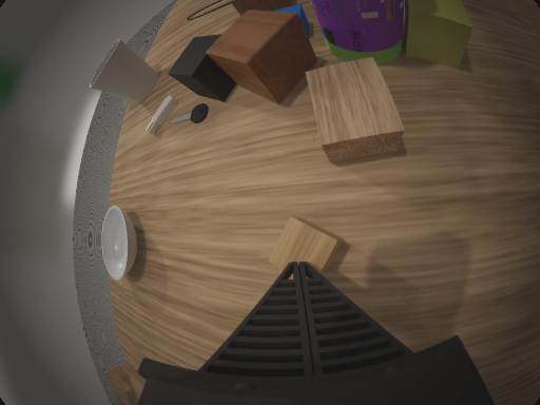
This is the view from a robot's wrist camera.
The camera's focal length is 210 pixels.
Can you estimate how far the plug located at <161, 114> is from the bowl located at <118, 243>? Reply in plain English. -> Around 0.17 m, point to point.
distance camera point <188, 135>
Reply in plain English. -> About 0.19 m.
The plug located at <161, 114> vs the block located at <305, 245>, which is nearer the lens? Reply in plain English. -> The nearer one is the block.
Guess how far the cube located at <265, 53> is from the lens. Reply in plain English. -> 0.10 m, roughly.
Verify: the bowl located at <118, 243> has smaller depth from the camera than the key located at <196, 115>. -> No.
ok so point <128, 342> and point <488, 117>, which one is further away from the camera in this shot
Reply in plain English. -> That's point <128, 342>.
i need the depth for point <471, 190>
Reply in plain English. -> 0.08 m, roughly.
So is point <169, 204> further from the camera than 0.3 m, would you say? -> No.
